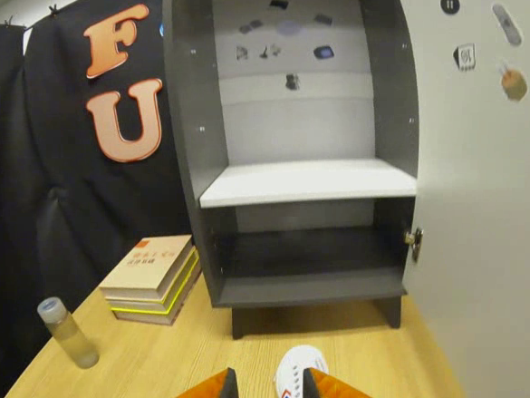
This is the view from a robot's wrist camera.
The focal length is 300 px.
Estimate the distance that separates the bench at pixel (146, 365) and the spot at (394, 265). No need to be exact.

51 cm

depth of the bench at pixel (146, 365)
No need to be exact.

It's about 43 cm away.

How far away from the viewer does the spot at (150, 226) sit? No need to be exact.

93 cm.

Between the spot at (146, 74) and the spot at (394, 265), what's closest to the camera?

That's the spot at (394, 265).

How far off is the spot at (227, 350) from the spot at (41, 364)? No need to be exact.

Around 43 cm, point to point.

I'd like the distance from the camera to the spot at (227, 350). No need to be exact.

46 cm.

